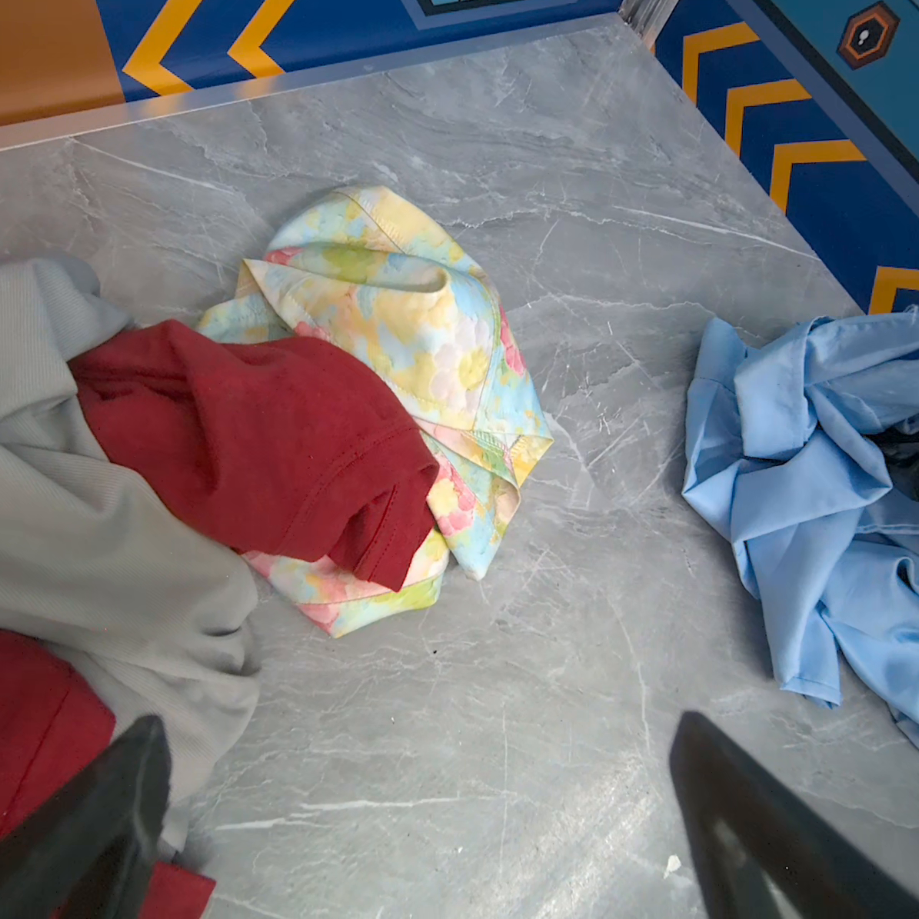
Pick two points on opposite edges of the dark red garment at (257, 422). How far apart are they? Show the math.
Physical size ≈ 8.7 cm
Edges: (226, 544), (278, 340)
Size in the image = √((278 − 226)² + (544 − 340)²) = 211 px
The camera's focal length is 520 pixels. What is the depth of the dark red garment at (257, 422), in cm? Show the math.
Distance = focal length × physical size ÷ size in the image = 520 × 8.7 ÷ 211 = 21.4 cm
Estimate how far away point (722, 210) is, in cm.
51.2
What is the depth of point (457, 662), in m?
0.306
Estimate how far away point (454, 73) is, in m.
0.489
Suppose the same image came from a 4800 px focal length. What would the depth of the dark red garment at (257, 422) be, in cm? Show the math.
Distance = focal length × physical size ÷ size in the image = 4800 × 8.7 ÷ 211 = 197.9 cm
